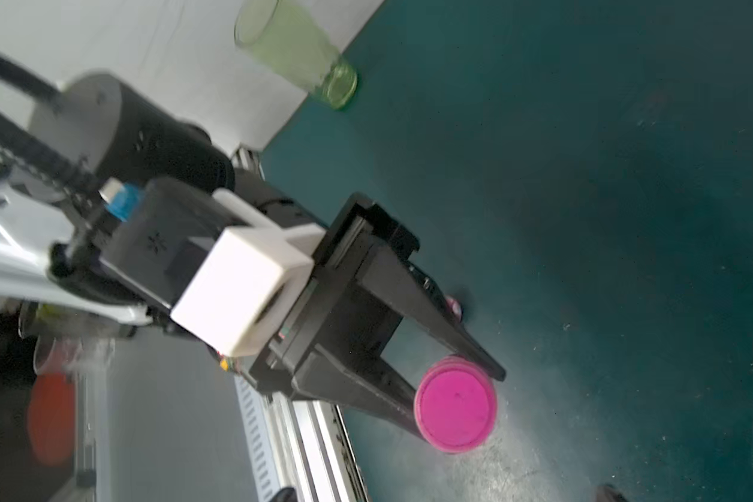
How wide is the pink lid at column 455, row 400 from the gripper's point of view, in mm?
32
